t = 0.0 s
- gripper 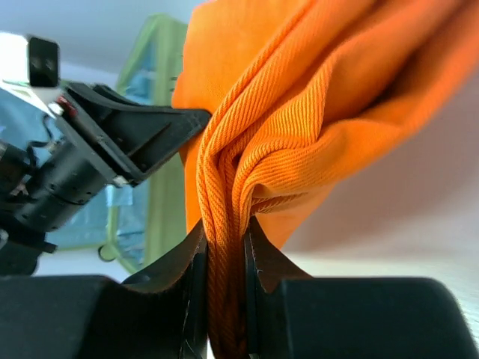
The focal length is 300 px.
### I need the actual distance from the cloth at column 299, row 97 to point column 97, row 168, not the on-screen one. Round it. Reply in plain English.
Around 20 centimetres.

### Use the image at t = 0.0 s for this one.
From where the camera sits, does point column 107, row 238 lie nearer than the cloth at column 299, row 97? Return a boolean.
false

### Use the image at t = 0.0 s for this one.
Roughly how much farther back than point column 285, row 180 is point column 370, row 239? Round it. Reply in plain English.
About 12 centimetres.

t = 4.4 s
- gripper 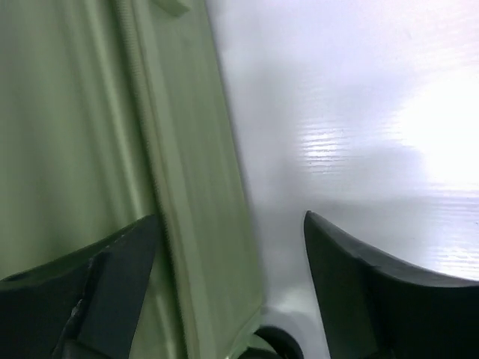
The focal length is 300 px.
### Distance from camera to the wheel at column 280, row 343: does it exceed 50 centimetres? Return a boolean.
false

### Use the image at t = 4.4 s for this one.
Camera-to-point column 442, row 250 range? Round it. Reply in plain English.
It's roughly 20 centimetres from the lens.

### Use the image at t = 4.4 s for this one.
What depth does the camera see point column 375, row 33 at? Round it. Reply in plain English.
Somewhere near 20 centimetres.

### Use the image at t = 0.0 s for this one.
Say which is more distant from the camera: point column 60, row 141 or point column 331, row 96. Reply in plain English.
Point column 60, row 141 is deeper.

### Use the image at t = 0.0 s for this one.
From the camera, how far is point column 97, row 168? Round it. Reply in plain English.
Somewhere near 26 centimetres.

